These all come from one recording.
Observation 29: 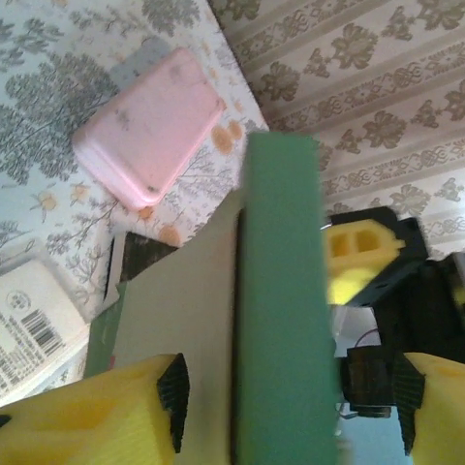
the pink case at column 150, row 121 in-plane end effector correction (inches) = 5.2 to the left, 0.4 up
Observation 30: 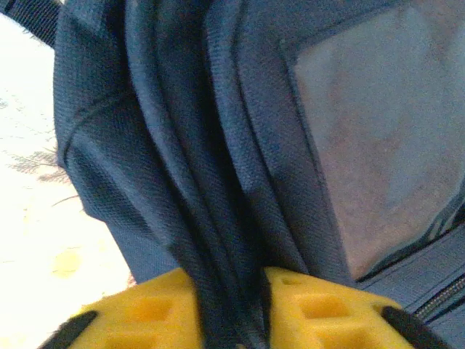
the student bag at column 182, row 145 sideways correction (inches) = 0.6 to the left
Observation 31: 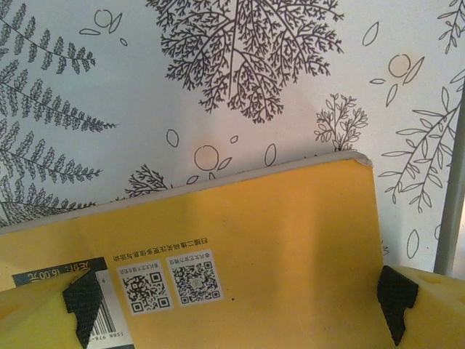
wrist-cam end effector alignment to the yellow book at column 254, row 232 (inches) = 0.2 to the right, 0.7 up
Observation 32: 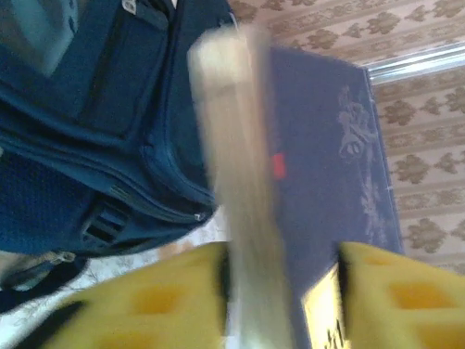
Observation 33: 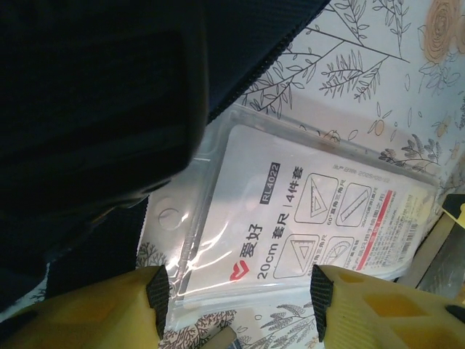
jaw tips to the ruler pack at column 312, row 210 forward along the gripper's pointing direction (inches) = 1.8
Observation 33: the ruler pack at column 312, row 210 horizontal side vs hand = right
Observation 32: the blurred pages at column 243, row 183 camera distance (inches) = 3.5
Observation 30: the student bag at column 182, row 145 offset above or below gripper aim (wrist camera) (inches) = 1.8 up
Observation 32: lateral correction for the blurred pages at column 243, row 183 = left
